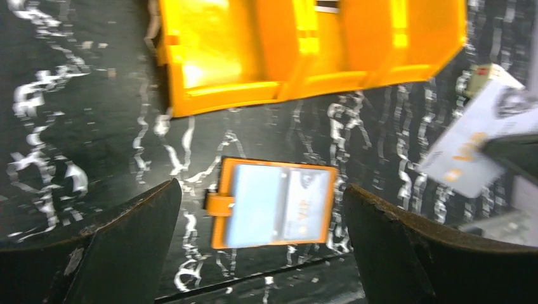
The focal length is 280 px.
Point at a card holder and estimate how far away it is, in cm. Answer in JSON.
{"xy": [269, 205], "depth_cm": 32.2}
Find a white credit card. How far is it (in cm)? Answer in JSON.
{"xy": [499, 115], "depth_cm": 19.6}
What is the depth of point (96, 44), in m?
0.240
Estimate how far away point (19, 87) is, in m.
0.221
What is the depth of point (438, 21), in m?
0.355
